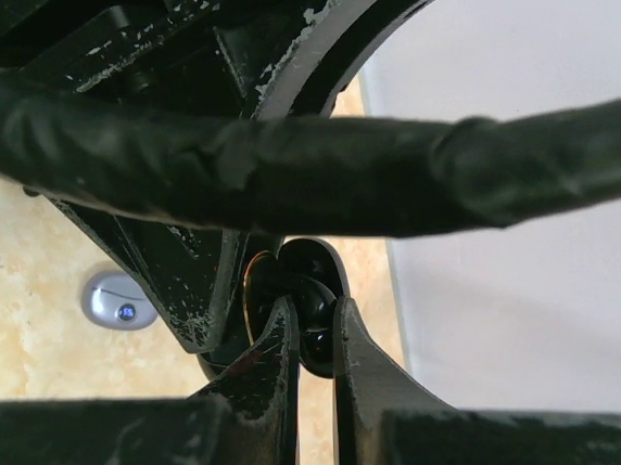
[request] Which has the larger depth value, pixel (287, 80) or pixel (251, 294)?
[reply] pixel (251, 294)
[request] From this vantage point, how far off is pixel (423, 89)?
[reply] 59.1 centimetres
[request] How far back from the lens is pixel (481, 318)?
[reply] 62.9 centimetres
